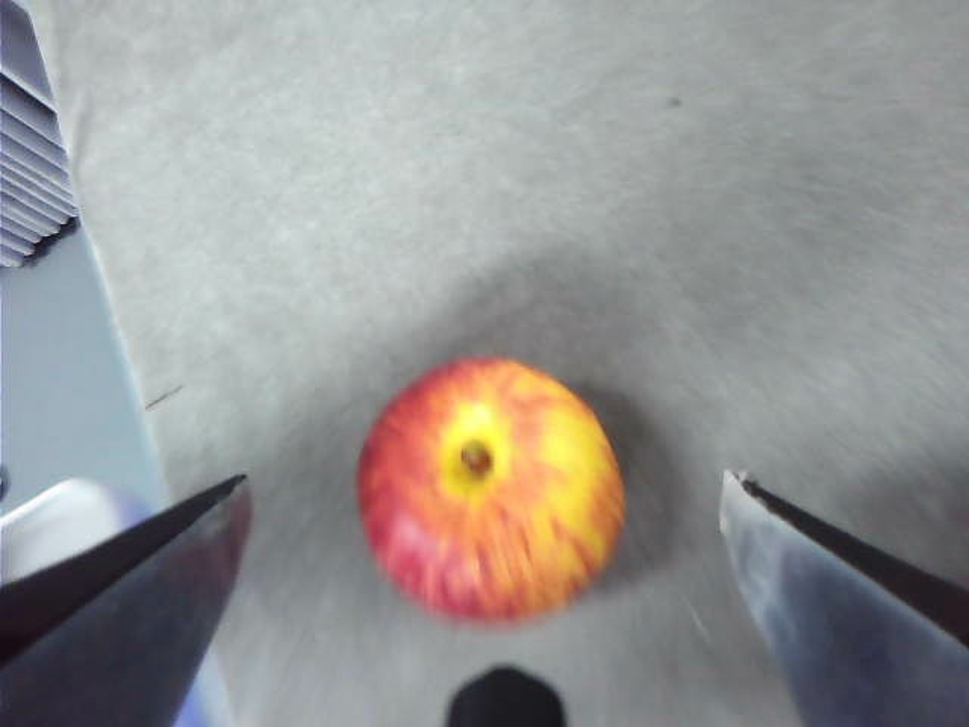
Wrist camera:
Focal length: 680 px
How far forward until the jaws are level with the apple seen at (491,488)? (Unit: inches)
1.4 inches
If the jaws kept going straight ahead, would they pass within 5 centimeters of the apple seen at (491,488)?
yes
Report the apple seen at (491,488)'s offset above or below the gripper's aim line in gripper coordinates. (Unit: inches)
down by 0.8 inches
